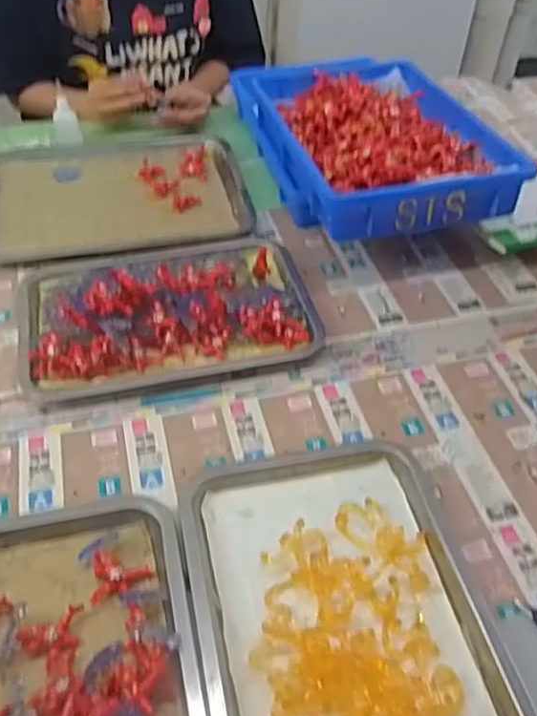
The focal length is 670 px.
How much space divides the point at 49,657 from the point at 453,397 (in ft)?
1.425

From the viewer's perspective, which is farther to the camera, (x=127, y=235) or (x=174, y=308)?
(x=127, y=235)

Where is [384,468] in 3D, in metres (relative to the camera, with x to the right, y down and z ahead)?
(0.104, 0.099, 0.604)

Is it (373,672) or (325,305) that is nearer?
(373,672)

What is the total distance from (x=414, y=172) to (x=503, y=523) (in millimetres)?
417

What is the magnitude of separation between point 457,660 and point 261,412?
0.917 ft

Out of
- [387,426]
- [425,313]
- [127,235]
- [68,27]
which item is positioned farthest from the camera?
[68,27]

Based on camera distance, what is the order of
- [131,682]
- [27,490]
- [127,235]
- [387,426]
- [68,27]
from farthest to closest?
[68,27] > [127,235] > [387,426] > [27,490] > [131,682]

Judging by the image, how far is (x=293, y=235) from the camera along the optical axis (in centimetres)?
87.8

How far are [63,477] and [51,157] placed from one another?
58.6 cm

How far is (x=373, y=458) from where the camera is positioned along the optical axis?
24.02 inches

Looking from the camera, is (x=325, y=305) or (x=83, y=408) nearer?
(x=83, y=408)

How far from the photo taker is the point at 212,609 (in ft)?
1.662

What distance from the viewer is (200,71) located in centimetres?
118.2

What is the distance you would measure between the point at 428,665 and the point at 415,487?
153mm

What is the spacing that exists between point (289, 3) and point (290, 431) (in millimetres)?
1872

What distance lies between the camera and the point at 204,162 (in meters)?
0.986

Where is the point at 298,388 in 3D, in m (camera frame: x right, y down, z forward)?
(0.031, 0.031, 0.686)

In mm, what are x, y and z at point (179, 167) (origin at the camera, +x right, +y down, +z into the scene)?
(-130, -277, 975)

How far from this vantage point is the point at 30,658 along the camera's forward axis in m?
0.481

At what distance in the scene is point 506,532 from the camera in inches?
22.58

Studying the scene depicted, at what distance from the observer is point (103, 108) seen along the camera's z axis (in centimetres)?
98.5

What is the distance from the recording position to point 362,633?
0.495m
